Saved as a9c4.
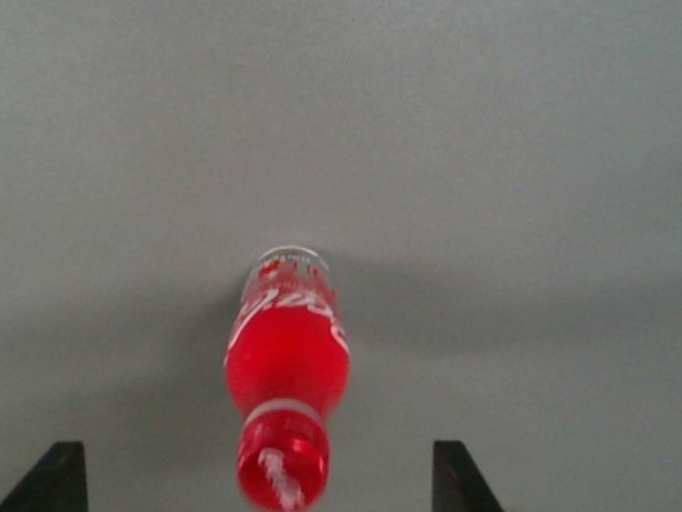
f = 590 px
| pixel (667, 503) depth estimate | 15.1 in |
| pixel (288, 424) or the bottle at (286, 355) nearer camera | pixel (288, 424) |
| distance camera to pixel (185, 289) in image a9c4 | 12.9 in |
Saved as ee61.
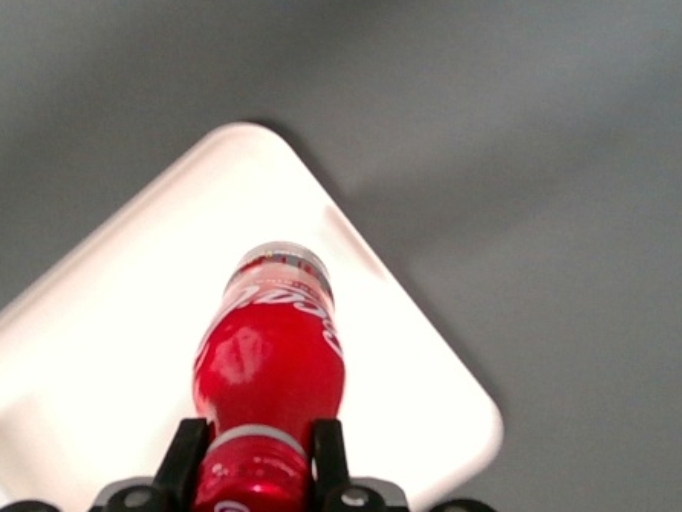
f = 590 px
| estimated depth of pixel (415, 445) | 14.9 in |
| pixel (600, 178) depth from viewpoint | 13.9 in |
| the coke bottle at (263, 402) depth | 6.0 in |
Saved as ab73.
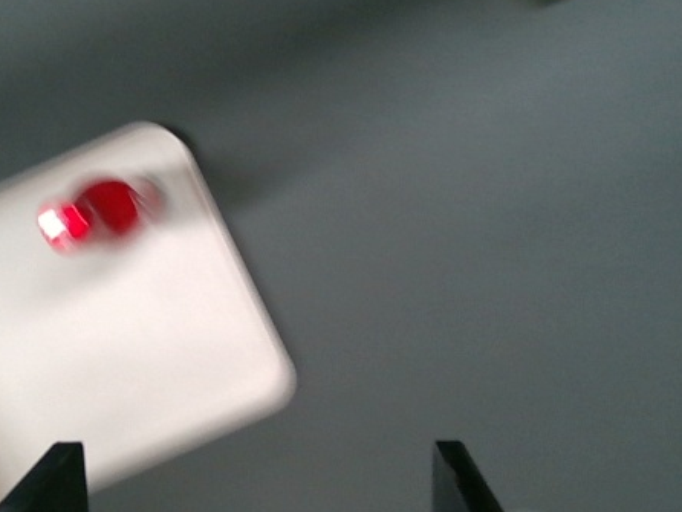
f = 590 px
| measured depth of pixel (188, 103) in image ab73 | 19.5 in |
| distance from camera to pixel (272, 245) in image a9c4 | 12.8 in |
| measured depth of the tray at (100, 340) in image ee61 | 14.4 in |
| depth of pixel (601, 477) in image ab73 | 23.5 in |
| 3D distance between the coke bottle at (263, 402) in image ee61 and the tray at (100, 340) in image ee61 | 10.0 in |
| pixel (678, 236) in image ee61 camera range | 14.1 in |
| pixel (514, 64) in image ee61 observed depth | 13.5 in |
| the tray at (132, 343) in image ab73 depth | 20.3 in |
